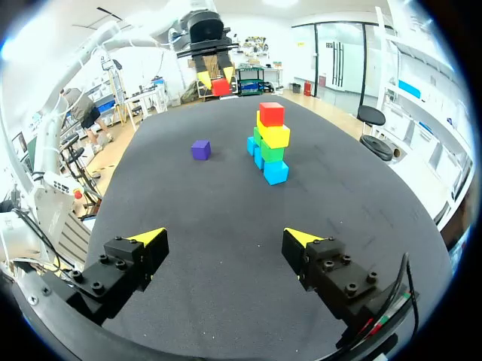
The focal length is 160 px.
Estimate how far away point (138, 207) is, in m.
0.24
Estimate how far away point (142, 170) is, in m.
0.32
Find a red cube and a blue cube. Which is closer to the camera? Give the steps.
Red cube: at (272, 112), depth ≈ 21.1 cm
Blue cube: at (276, 171), depth ≈ 24.3 cm
Compare the depths: 21.1 < 24.3
Answer: red cube
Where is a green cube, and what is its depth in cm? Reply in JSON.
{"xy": [269, 154], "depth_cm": 24.0}
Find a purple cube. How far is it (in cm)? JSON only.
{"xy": [201, 147], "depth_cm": 30.9}
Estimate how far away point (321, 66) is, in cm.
306.2
